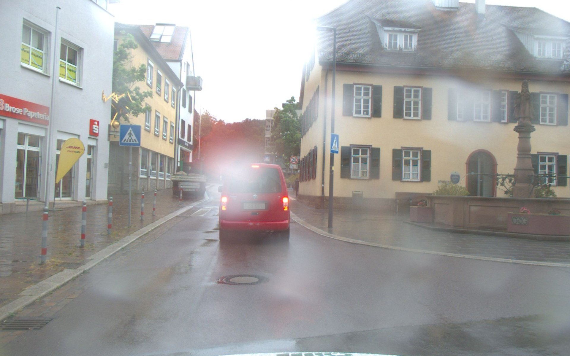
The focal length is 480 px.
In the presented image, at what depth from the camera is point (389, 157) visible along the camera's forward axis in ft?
80.8

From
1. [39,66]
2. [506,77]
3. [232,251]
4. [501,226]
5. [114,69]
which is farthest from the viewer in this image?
[506,77]

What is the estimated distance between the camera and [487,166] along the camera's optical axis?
2619 centimetres

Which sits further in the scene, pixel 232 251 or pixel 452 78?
pixel 452 78

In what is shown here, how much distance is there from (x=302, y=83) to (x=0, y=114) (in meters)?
22.3

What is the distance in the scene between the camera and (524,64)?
25.4 metres

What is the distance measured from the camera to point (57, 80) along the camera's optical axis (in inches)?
636

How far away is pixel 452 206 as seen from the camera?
1514cm

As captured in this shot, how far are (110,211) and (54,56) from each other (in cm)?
709

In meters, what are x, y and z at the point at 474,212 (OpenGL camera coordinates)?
(5.56, -1.06, -14.39)

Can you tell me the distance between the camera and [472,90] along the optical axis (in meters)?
24.8

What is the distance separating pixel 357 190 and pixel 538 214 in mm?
12083

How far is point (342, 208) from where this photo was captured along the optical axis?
24294 millimetres

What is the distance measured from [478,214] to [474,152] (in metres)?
11.4

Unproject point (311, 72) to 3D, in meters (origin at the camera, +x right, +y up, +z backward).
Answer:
(1.39, 6.12, -30.06)

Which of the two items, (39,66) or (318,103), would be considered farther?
(318,103)

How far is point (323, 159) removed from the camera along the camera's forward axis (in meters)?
24.4

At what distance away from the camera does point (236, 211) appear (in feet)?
36.1

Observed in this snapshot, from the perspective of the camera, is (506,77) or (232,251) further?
(506,77)

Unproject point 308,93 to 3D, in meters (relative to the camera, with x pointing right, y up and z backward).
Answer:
(1.25, 5.27, -32.62)

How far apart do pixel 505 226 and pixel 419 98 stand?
12258 mm

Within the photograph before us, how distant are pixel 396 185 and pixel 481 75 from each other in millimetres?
7015

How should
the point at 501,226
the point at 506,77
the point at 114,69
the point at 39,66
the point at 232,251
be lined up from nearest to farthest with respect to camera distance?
the point at 232,251 → the point at 501,226 → the point at 39,66 → the point at 114,69 → the point at 506,77
